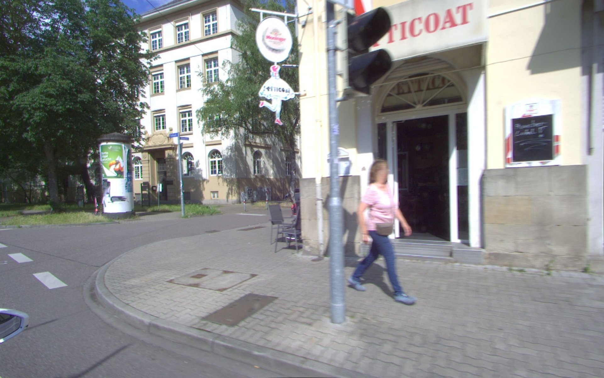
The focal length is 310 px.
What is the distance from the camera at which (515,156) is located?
4.67m

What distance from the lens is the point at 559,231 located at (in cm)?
442

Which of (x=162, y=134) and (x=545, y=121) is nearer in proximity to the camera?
(x=545, y=121)

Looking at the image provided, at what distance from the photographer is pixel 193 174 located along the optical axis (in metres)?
30.3

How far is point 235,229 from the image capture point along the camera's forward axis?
1261cm

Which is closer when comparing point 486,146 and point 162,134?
point 486,146

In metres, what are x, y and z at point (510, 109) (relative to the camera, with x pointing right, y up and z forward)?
(3.16, 1.24, 4.70)

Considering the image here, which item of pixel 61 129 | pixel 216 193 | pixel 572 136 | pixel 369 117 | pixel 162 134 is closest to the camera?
pixel 572 136

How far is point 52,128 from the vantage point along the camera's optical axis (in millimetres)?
16746

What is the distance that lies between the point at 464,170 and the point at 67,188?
2300 inches

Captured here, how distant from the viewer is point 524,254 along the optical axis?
15.2ft

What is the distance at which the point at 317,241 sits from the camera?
6303 mm

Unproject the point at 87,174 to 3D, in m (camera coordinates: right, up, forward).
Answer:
(-26.16, 2.30, 37.60)

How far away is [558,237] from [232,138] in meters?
25.9

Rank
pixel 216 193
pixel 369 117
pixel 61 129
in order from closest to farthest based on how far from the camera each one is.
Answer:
pixel 369 117 → pixel 61 129 → pixel 216 193

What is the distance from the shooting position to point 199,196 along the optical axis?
2930cm

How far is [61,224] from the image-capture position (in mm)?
13813

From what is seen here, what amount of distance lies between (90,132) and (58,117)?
1.58 metres

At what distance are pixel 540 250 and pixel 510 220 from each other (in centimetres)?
54

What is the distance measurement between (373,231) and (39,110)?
1901 cm

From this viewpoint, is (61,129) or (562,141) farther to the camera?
(61,129)

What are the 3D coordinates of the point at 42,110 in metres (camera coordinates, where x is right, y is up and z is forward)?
(-13.07, 4.06, 15.53)

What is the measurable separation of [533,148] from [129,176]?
56.8ft
